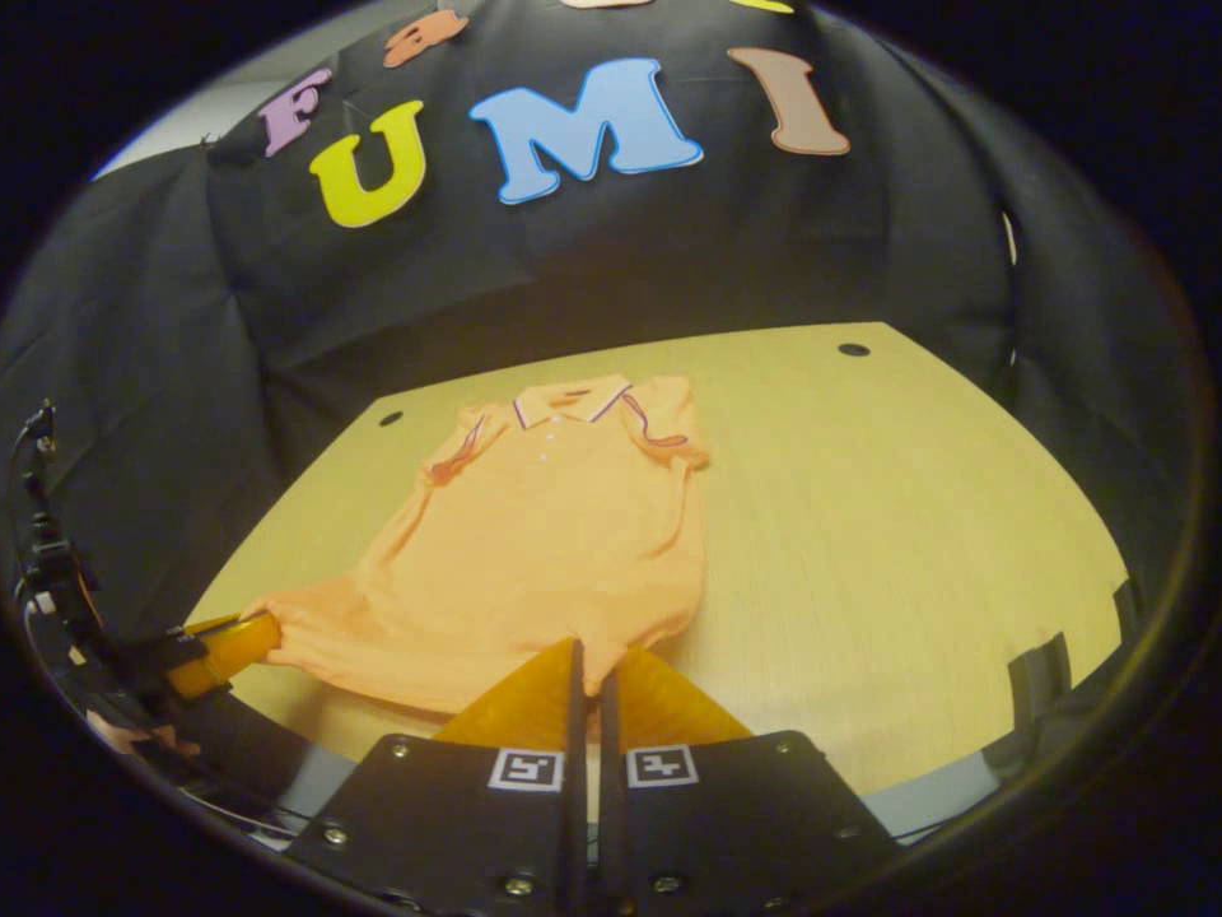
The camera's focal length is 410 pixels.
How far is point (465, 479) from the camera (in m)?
0.478
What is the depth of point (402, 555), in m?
0.384
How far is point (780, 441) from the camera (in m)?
0.409
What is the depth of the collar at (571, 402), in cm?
59.9
